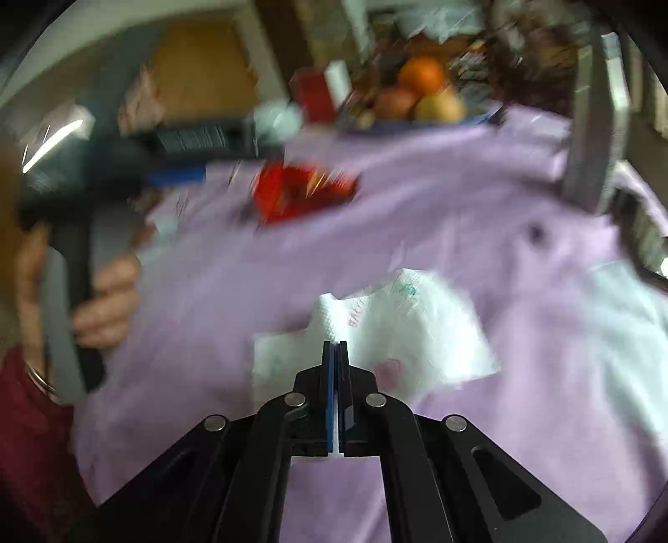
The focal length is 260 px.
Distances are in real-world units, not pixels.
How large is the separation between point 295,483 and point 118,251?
162 millimetres

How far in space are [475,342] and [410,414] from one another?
0.262 feet

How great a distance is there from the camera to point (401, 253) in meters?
0.190

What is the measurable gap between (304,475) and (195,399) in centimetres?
9.1

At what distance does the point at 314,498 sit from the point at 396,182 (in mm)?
284

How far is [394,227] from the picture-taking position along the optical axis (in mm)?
213

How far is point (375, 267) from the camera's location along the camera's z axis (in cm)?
18.8

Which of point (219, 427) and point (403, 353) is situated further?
point (403, 353)

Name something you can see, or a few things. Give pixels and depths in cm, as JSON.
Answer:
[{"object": "white printed tissue", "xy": [418, 330], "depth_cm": 13.0}]

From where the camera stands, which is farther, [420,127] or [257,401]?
[420,127]

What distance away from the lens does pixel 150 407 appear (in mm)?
143

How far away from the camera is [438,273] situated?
0.558ft

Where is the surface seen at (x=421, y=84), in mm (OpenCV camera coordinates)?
(143, -331, 311)

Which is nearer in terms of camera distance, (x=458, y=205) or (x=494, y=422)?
(x=494, y=422)

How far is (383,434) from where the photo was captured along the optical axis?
6.5 cm

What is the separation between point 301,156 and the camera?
38.5cm

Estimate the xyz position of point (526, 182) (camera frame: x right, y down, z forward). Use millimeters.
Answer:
(216, -115, 215)

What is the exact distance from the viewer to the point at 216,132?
0.102 m
